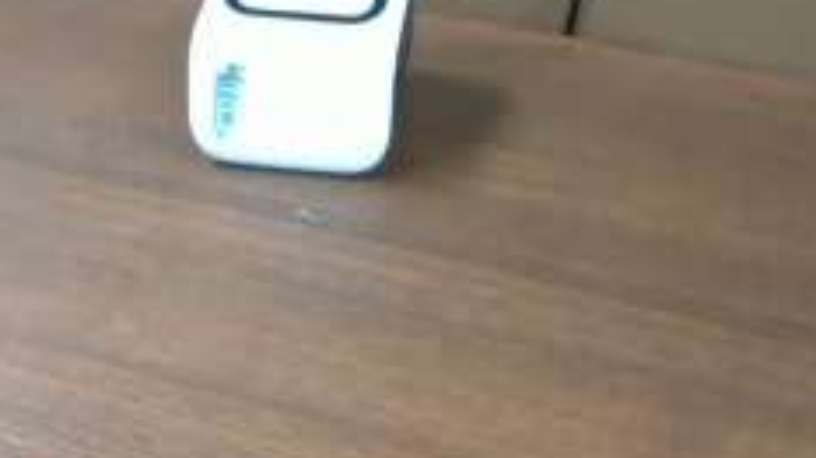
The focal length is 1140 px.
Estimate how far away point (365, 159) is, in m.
0.492
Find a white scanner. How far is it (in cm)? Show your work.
Location: (299, 50)
Opposite edges: (196, 21), (409, 44)
Span in the image = sqrt((409 - 196)**2 + (44 - 21)**2) = 214 px
True span ~ 9.2 cm
Depth = focal length * true span / span in the image = 1140 * 9.2 / 214 = 49.0 cm
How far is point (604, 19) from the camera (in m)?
0.644
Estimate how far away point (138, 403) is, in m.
0.364
